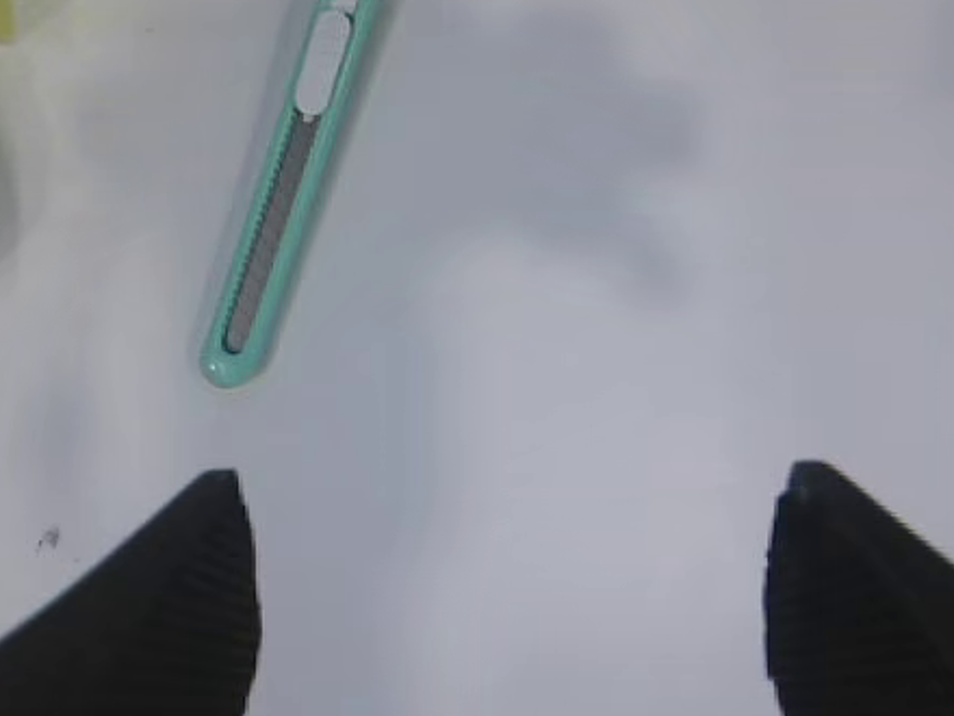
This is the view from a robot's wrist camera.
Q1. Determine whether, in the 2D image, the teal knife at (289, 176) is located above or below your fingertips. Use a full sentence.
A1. The teal knife at (289, 176) appears above the fingertips in the 2D image.

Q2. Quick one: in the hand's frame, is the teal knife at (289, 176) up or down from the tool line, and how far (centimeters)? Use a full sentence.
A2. The gripper's vertical error to the teal knife at (289, 176), expressed in its own frame, is 2.1 centimetres down.

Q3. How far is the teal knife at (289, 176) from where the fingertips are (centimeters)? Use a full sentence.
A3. Distance from the claw tips to the teal knife at (289, 176) is estimated at 18.1 centimetres.

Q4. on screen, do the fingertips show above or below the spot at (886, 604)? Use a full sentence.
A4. In the image, the fingertips are above the spot at (886, 604).

